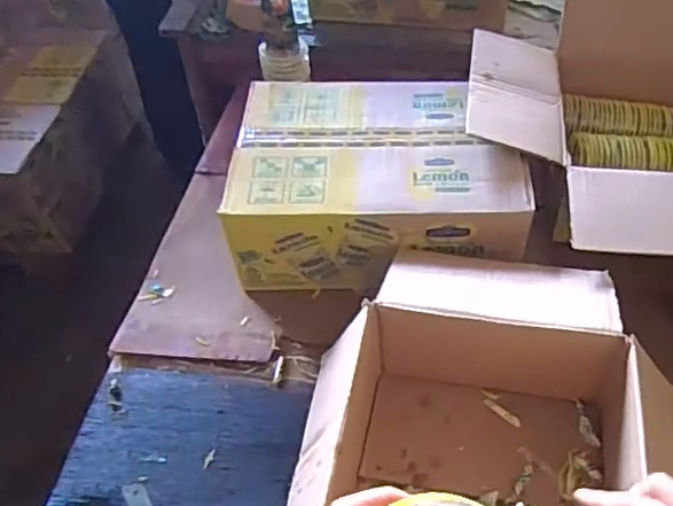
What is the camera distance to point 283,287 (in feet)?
2.622

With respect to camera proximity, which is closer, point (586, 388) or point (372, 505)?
point (372, 505)

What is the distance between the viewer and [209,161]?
987 millimetres

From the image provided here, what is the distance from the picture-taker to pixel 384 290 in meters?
0.639

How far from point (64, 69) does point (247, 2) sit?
784 mm

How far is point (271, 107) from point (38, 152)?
0.899 meters

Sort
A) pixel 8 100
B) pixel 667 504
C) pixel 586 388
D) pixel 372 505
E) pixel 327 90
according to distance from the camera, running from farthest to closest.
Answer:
pixel 8 100 > pixel 327 90 > pixel 586 388 > pixel 667 504 > pixel 372 505

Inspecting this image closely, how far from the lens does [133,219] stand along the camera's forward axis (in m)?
1.857

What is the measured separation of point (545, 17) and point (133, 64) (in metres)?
1.124

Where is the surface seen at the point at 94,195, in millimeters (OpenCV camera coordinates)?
(-583, -141, 1706)

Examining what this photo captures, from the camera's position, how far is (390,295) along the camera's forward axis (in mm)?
633

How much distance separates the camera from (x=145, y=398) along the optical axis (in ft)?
2.388

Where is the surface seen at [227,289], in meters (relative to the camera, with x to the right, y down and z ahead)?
(-0.127, 0.045, 0.820)

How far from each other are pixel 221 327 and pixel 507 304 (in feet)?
1.100

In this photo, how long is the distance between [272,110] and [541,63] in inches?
14.18

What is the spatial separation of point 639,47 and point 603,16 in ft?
0.222

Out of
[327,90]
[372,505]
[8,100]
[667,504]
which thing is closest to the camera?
[372,505]

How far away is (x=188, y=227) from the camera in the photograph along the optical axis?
895 millimetres

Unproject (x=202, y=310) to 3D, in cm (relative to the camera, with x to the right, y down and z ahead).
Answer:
(-15.4, 6.8, 80.3)

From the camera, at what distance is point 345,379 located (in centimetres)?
58.7

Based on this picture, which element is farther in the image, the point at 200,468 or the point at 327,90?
the point at 327,90

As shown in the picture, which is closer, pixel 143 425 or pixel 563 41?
pixel 143 425

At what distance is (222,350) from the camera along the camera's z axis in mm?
750
